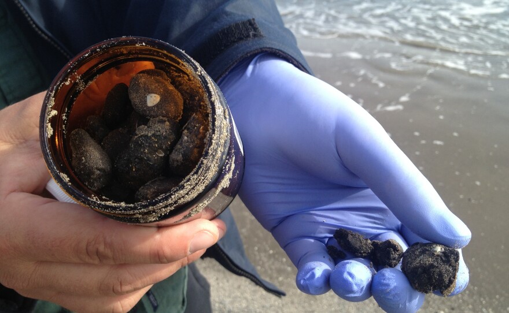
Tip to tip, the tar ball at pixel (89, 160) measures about 28 mm.
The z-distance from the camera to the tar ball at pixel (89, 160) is 215 mm.
